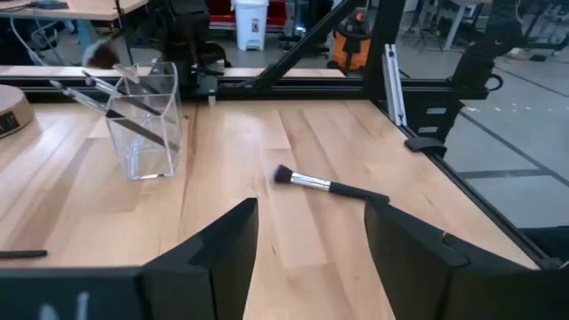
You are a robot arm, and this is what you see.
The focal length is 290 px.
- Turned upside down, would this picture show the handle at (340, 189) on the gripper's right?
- No
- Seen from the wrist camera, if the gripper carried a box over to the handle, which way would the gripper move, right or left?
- Right
